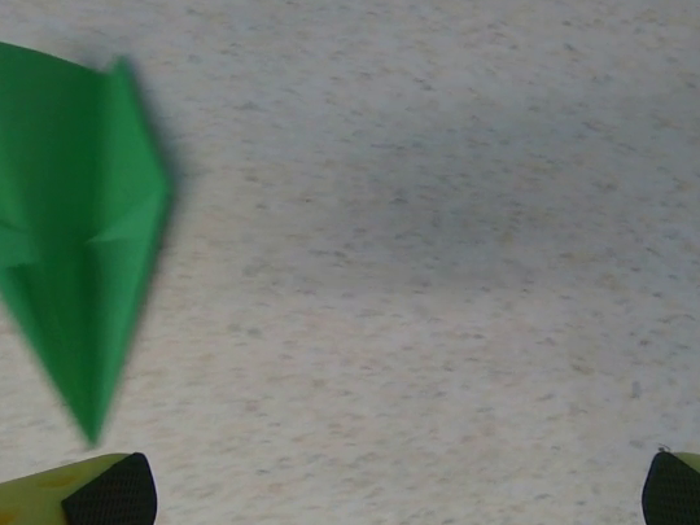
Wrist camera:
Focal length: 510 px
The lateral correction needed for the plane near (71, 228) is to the left.
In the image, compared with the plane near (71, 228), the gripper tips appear lower.
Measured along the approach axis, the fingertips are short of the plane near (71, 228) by 6.8 inches.
